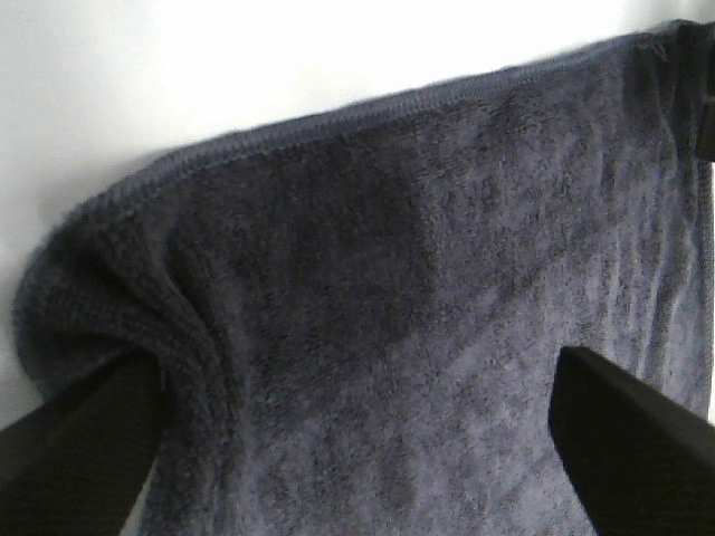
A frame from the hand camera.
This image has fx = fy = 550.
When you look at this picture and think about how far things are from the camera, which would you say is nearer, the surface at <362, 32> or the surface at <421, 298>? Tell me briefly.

The surface at <362, 32>, I think.

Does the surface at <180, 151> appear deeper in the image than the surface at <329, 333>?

no

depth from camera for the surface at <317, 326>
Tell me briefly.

Maybe 15 centimeters.

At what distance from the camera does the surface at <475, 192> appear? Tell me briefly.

Close to 18 centimeters.

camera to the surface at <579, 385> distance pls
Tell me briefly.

It's roughly 11 centimeters from the lens.

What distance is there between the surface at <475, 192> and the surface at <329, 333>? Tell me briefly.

Roughly 7 centimeters in a straight line.

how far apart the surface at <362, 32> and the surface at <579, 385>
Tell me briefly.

Straight line: 10 centimeters.

